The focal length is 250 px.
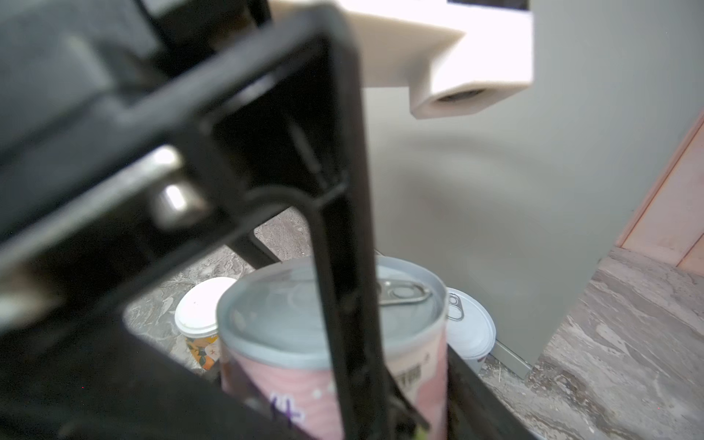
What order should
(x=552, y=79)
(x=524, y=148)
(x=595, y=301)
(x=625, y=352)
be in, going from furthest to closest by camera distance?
(x=595, y=301) > (x=625, y=352) > (x=524, y=148) > (x=552, y=79)

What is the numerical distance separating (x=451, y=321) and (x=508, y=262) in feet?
0.243

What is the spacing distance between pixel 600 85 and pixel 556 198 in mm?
70

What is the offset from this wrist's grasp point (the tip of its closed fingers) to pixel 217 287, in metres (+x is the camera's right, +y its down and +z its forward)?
(-0.124, 0.021, 0.168)

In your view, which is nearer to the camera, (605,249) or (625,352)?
(605,249)

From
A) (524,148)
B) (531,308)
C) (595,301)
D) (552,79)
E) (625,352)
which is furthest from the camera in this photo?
(595,301)

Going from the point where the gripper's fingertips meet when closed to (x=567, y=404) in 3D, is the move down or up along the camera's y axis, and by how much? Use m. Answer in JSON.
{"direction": "down", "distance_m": 0.117}

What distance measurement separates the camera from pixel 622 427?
21.9 centimetres

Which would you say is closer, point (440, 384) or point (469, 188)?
point (440, 384)

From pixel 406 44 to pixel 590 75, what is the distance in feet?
0.545

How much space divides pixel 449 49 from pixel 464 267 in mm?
249

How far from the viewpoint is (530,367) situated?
241 millimetres

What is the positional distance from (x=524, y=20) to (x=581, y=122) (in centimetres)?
14.5

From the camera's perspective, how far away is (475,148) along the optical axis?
0.717ft

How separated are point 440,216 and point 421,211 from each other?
0.085 ft

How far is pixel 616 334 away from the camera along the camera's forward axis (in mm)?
288

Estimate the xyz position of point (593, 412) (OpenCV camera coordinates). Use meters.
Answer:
(0.240, 0.170, 0.228)

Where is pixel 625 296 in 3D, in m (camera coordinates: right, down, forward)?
(0.393, 0.102, 0.332)

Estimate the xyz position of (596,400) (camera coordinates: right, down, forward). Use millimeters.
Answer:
(250, 165, 235)

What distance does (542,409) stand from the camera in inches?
9.07

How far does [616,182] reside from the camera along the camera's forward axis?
0.155 meters

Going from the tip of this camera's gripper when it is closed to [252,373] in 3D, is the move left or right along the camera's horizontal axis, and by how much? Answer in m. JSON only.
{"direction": "left", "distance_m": 0.018}

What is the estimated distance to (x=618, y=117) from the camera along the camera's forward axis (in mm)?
146

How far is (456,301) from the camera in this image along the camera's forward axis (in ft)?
0.845

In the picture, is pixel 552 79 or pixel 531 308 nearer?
pixel 552 79

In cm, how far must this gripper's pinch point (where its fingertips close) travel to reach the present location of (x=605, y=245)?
20.4

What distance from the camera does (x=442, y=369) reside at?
2.55 inches
